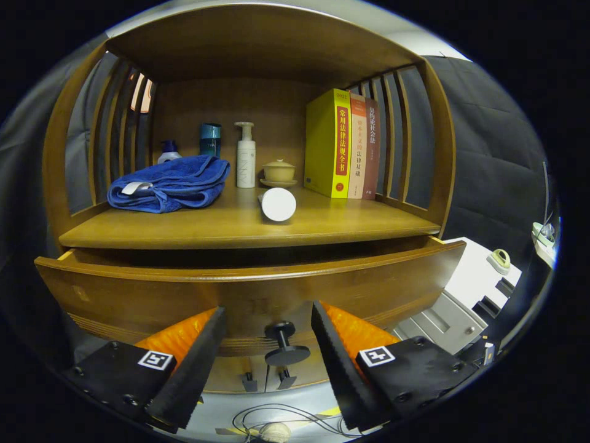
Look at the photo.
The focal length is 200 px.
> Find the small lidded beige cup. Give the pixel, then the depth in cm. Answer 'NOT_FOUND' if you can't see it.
(278, 171), 45 centimetres
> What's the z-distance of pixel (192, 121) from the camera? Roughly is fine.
40 centimetres
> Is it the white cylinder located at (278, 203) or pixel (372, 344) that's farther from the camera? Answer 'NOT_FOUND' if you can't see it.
the white cylinder located at (278, 203)
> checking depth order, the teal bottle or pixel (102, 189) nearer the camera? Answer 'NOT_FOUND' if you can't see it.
pixel (102, 189)
